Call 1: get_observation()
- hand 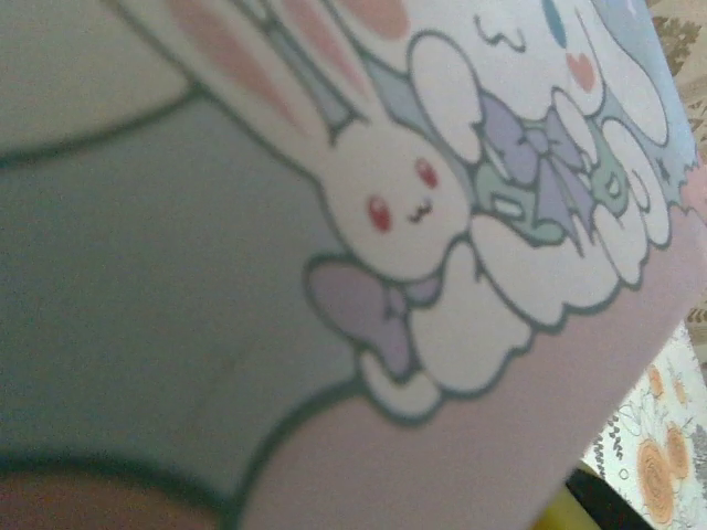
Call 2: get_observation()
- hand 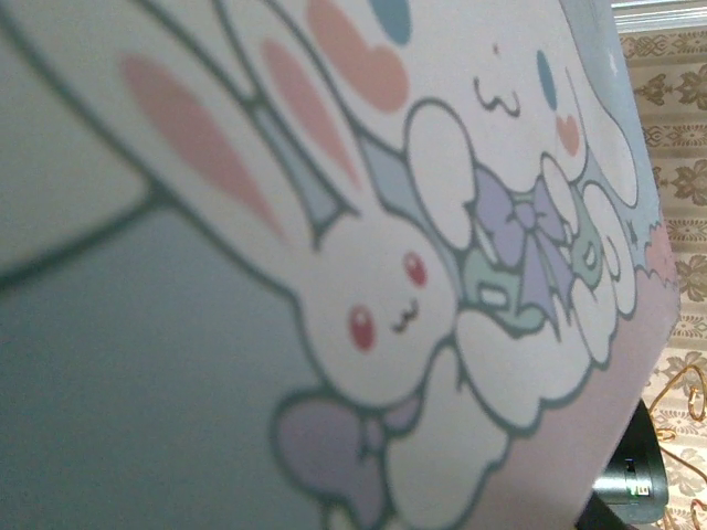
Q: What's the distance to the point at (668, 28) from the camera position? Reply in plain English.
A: It's about 63.7 cm away.
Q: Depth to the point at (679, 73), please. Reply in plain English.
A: It's roughly 63.5 cm from the lens.
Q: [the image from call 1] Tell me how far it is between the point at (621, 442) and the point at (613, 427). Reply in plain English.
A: I'd say 0.9 cm.
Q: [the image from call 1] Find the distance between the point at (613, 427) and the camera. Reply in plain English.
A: I'd estimate 20.0 cm.
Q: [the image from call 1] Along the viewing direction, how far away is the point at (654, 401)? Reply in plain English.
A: I'd estimate 24.0 cm.
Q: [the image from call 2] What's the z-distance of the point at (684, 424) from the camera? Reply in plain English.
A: It's 60.8 cm away.
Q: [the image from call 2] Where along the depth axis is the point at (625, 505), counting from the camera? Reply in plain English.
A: Roughly 22.0 cm.
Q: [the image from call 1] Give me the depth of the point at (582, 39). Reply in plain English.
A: I'd say 6.7 cm.
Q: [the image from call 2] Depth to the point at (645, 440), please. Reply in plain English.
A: About 22.4 cm from the camera.
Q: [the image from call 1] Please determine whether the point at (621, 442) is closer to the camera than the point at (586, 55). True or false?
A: False.
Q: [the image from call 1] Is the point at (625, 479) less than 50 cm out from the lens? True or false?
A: True.
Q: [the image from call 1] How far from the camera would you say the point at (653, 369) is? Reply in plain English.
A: Close to 25.0 cm.
